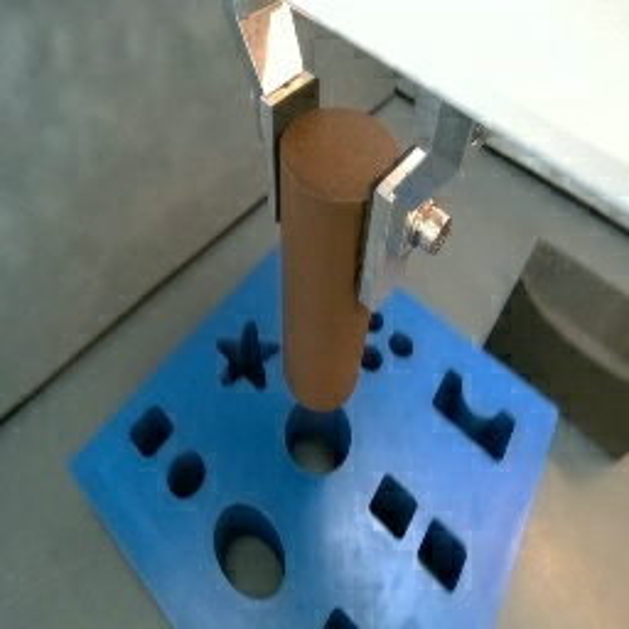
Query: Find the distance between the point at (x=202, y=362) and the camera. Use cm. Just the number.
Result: 26.6
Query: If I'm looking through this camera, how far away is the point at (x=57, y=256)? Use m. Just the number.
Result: 0.316
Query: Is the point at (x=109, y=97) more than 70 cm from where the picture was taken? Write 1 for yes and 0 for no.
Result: 0
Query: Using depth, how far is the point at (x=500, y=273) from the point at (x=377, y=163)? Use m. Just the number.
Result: 0.319
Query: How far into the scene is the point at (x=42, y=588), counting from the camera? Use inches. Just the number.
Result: 9.5
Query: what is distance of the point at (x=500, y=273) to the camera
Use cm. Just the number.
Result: 39.3
